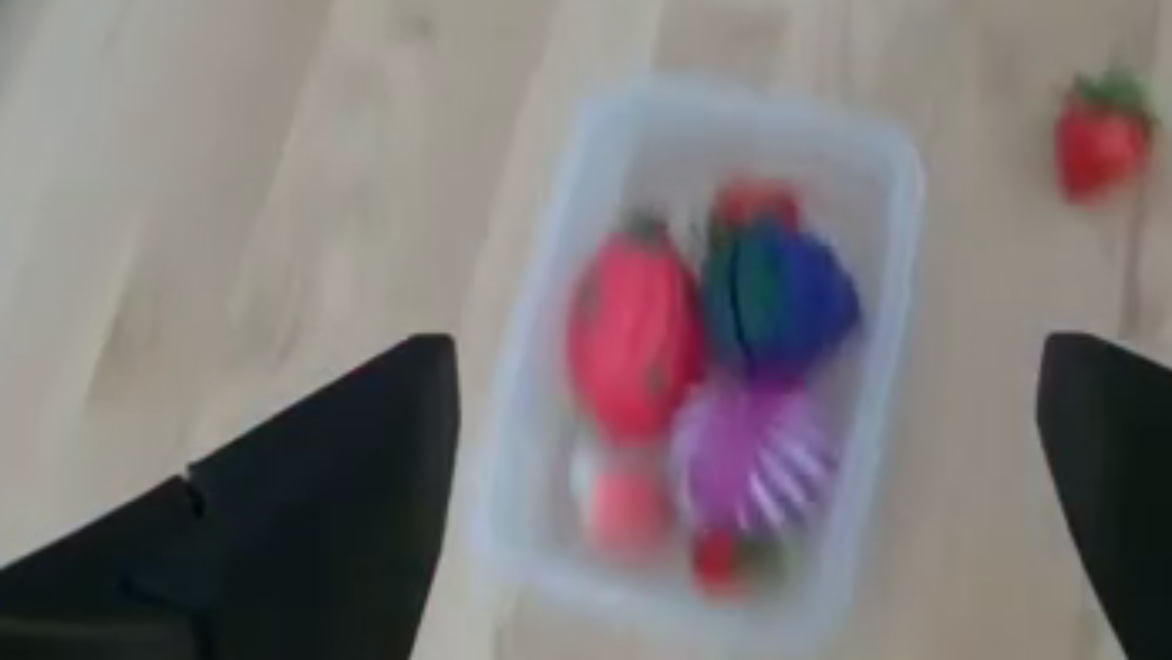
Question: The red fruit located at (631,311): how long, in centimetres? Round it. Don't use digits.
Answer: seven centimetres

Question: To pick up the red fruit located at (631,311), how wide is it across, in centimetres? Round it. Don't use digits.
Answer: four centimetres

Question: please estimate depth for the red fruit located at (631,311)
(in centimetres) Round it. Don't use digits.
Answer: thirty-five centimetres

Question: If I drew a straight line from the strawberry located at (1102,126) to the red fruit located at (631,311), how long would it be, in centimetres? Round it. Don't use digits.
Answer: seventeen centimetres

